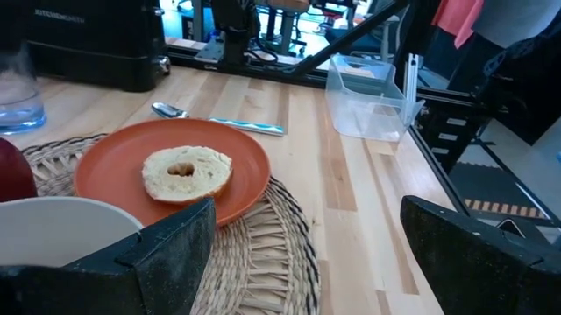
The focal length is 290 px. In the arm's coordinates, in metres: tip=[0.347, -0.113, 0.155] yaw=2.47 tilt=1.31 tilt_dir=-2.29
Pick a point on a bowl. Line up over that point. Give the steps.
Bowl: at (57, 228)
Where the gripper would land: below the image
Offset right in the image ≈ -0.160 m
Offset up in the image ≈ 0.060 m
Image right, in the arm's axes = (cos(yaw), sin(yaw)) = (cos(2.47), sin(2.47)) = (-0.783, 0.622)
Image up, in the arm's axes = (-sin(yaw), cos(yaw)) = (-0.622, -0.783)
Move = offset right × image right + offset up × image up = -0.160 × (-0.783, 0.622) + 0.060 × (-0.622, -0.783) = (0.088, -0.146) m
Target = tip + move = (0.347, -0.113) + (0.088, -0.146) = (0.435, -0.259) m
Length of the move = √(0.088² + (-0.146)²) = 0.170 m
Lined up before moving (within 0.02 m)? 0.170 ≥ 0.02, so no
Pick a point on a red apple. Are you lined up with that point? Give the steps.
Red apple: at (18, 188)
Where the gripper would land: below the image
Offset right in the image ≈ -0.211 m
Offset up in the image ≈ 0.095 m
Image right, in the arm's axes = (cos(yaw), sin(yaw)) = (cos(2.47), sin(2.47)) = (-0.783, 0.622)
Image up, in the arm's axes = (-sin(yaw), cos(yaw)) = (-0.622, -0.783)
Move = offset right × image right + offset up × image up = -0.211 × (-0.783, 0.622) + 0.095 × (-0.622, -0.783) = (0.106, -0.206) m
Target = tip + move = (0.347, -0.113) + (0.106, -0.206) = (0.453, -0.319) m
Length of the move = √(0.106² + (-0.206)²) = 0.232 m
Lined up (within 0.02 m)? 0.232 ≥ 0.02, so no
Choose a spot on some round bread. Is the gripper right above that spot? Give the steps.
Round bread: at (186, 171)
Where the gripper would land: below the image
Offset right in the image ≈ -0.096 m
Offset up in the image ≈ 0.168 m
Image right, in the arm's axes = (cos(yaw), sin(yaw)) = (cos(2.47), sin(2.47)) = (-0.783, 0.622)
Image up, in the arm's axes = (-sin(yaw), cos(yaw)) = (-0.622, -0.783)
Move = offset right × image right + offset up × image up = -0.096 × (-0.783, 0.622) + 0.168 × (-0.622, -0.783) = (-0.029, -0.191) m
Target = tip + move = (0.347, -0.113) + (-0.029, -0.191) = (0.318, -0.304) m
Length of the move = √((-0.029)² + (-0.191)²) = 0.193 m
Lined up (within 0.02 m)? 0.193 ≥ 0.02, so no
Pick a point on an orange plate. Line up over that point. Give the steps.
Orange plate: at (108, 176)
Where the gripper would land: below the image
Offset right in the image ≈ -0.171 m
Offset up in the image ≈ 0.150 m
Image right, in the arm's axes = (cos(yaw), sin(yaw)) = (cos(2.47), sin(2.47)) = (-0.783, 0.622)
Image up, in the arm's axes = (-sin(yaw), cos(yaw)) = (-0.622, -0.783)
Move = offset right × image right + offset up × image up = -0.171 × (-0.783, 0.622) + 0.150 × (-0.622, -0.783) = (0.041, -0.224) m
Target = tip + move = (0.347, -0.113) + (0.041, -0.224) = (0.388, -0.337) m
Length of the move = √(0.041² + (-0.224)²) = 0.228 m
Lined up before moving (within 0.02 m)? 0.228 ≥ 0.02, so no
